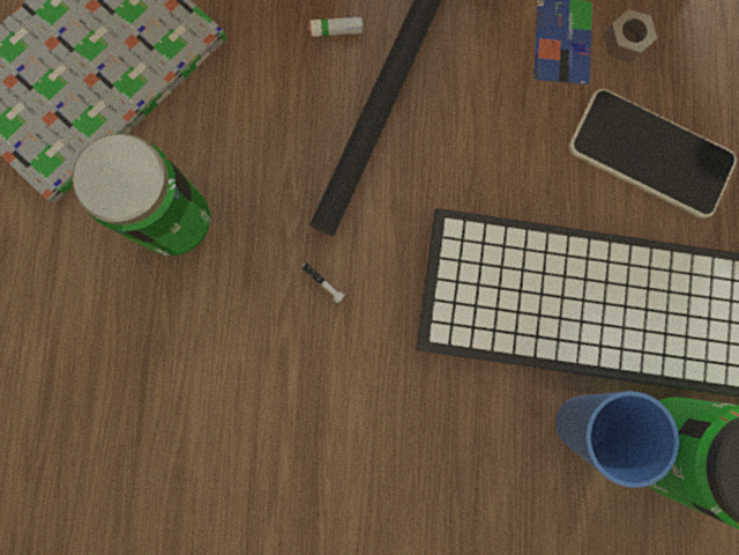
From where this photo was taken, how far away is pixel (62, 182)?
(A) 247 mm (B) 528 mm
B
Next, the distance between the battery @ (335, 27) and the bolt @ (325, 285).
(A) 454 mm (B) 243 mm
B
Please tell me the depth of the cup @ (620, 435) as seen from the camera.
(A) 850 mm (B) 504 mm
B
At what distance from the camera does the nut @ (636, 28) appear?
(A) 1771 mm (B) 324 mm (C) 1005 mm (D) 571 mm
D
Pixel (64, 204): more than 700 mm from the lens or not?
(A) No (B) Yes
A
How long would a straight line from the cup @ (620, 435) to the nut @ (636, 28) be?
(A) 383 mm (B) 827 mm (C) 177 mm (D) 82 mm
A
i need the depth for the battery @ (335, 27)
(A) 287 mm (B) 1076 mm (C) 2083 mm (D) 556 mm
D
